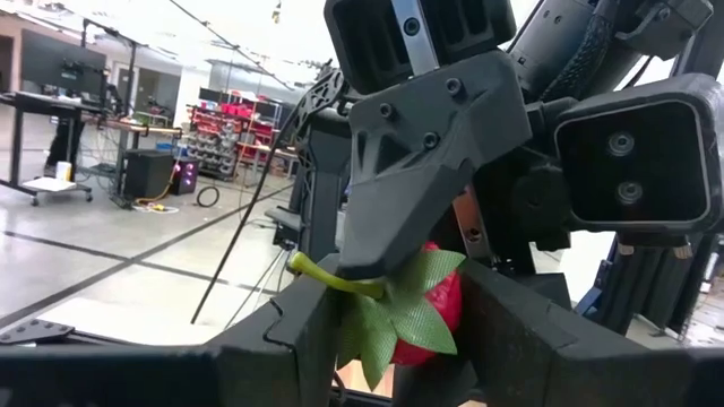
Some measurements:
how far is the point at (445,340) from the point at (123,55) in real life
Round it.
Approximately 234 inches.
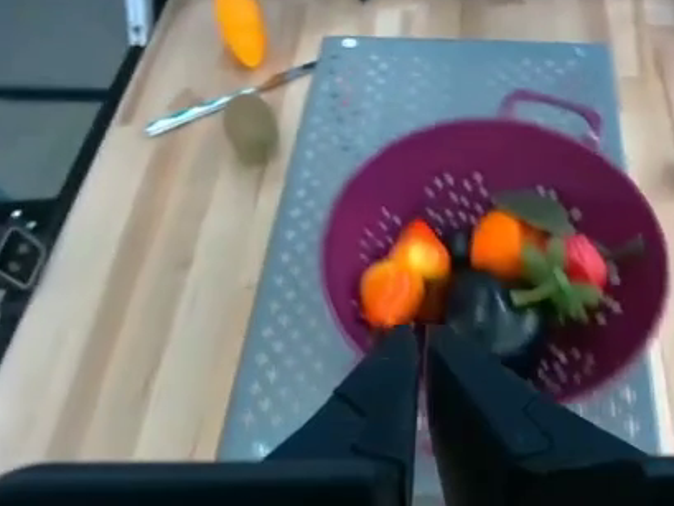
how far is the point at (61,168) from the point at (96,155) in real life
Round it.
Approximately 53 inches.
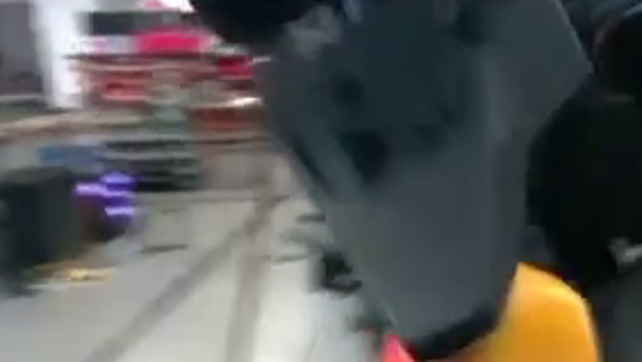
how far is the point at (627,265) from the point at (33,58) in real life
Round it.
Approximately 224 inches.
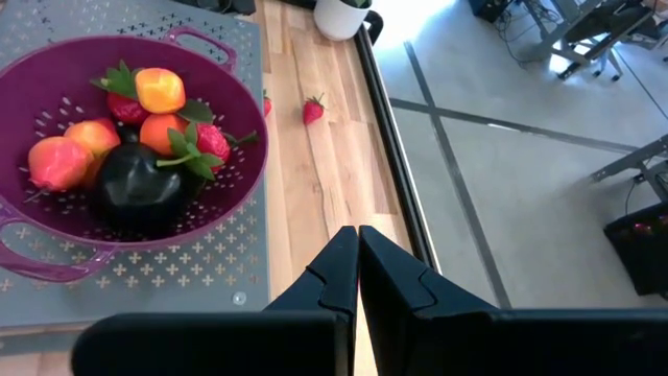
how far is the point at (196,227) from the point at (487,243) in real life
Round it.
Approximately 75 inches.
